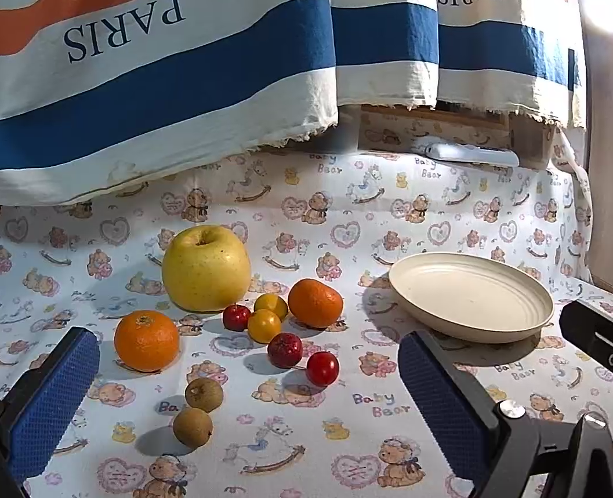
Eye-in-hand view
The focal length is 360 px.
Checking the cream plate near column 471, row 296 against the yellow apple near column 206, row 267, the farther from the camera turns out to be the cream plate.
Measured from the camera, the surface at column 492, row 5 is 32.4 cm away.
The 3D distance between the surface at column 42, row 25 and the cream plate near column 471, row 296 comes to 52.7 cm.
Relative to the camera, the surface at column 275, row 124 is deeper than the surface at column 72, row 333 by 17.8 cm.
